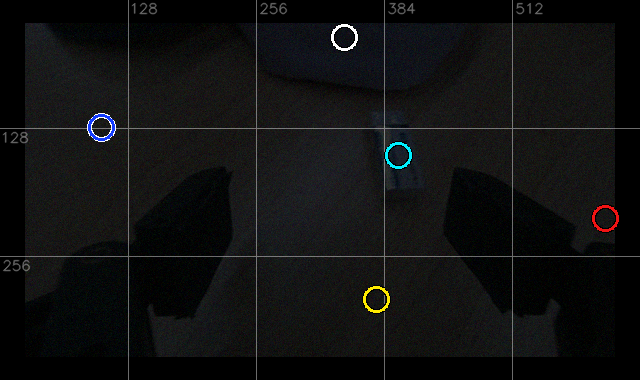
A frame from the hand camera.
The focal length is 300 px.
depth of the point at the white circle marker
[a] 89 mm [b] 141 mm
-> b
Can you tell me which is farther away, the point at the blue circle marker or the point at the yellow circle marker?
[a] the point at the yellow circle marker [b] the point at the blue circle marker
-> b
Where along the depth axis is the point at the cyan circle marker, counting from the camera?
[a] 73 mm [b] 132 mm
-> b
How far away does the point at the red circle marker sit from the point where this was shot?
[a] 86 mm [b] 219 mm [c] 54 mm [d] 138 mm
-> d
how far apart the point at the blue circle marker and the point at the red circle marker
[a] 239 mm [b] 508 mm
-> a
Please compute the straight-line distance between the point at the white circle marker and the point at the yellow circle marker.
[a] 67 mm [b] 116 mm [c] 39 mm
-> b
